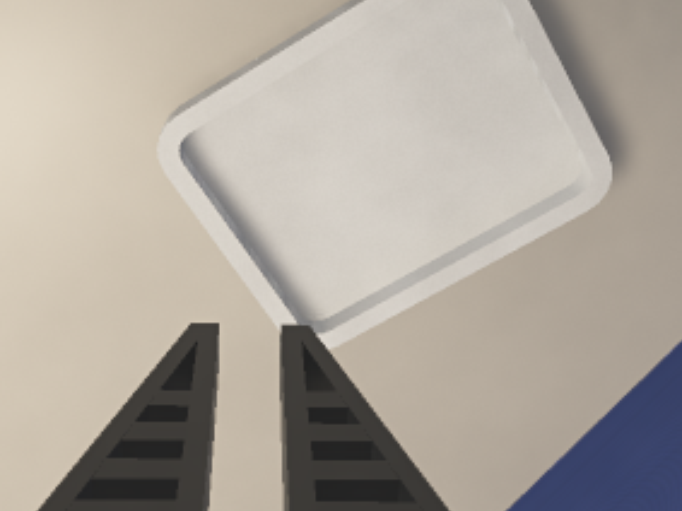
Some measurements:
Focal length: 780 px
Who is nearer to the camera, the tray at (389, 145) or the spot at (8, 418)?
Pretty sure it's the tray at (389, 145).

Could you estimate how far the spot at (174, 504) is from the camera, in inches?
That's 3.7 inches.

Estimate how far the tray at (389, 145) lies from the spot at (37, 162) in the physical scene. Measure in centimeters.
Around 10.8 centimeters, point to point.

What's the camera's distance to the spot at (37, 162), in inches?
It's roughly 9.0 inches from the lens.

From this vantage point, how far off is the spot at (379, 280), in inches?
Close to 10.1 inches.

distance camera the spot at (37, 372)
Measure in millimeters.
Depth: 265 millimeters.

